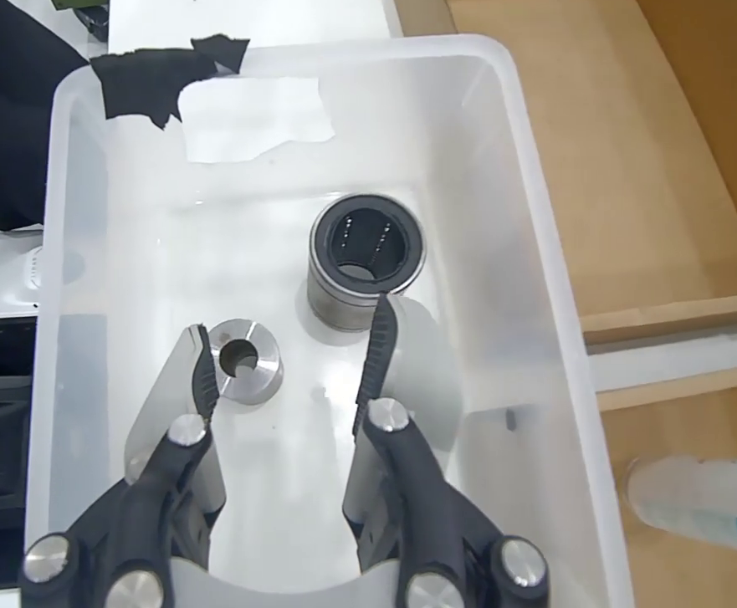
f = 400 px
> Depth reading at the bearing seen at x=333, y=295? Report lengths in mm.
181 mm.
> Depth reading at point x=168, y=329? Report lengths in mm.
223 mm.
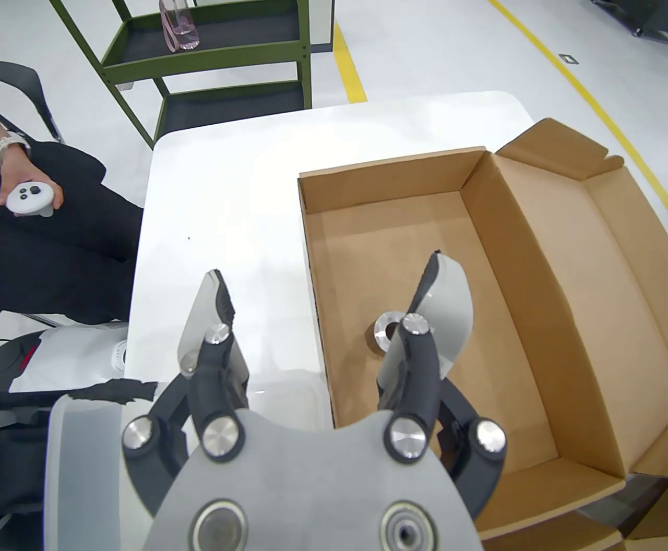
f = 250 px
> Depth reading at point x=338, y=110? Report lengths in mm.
377 mm.
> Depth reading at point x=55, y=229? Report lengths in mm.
422 mm.
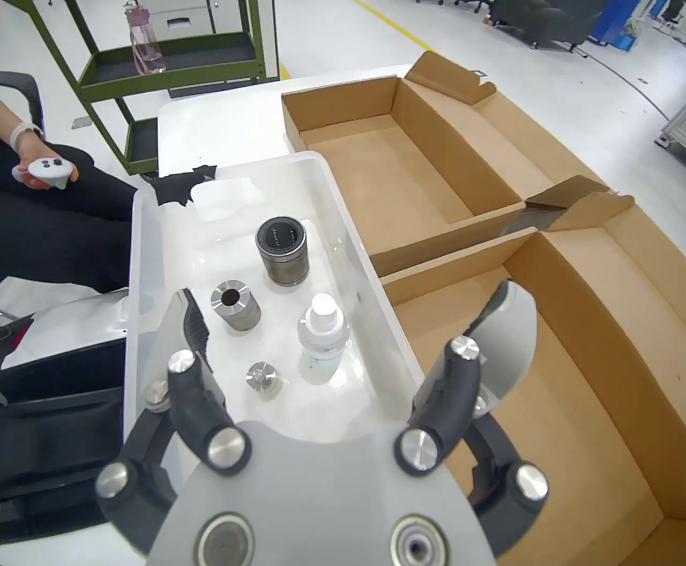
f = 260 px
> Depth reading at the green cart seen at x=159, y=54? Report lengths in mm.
887 mm.
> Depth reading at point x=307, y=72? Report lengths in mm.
1657 mm.
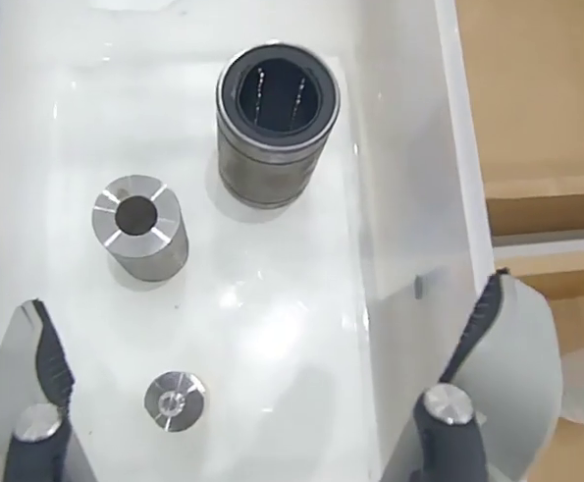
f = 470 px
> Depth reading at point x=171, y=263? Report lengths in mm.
225 mm.
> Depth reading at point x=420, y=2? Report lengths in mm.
201 mm.
